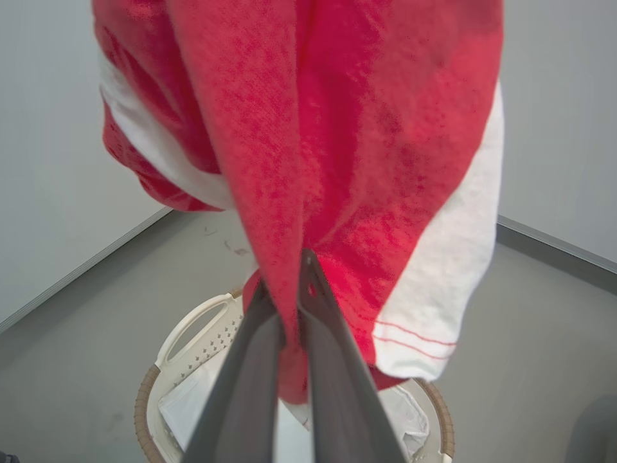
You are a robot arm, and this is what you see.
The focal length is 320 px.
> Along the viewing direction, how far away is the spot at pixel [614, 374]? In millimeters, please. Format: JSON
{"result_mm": 490}
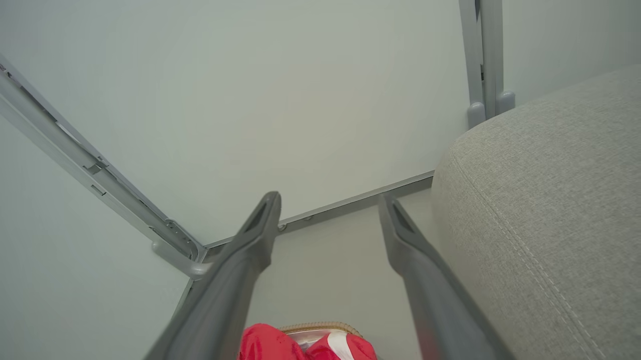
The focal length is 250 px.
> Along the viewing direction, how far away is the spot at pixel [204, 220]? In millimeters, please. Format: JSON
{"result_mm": 817}
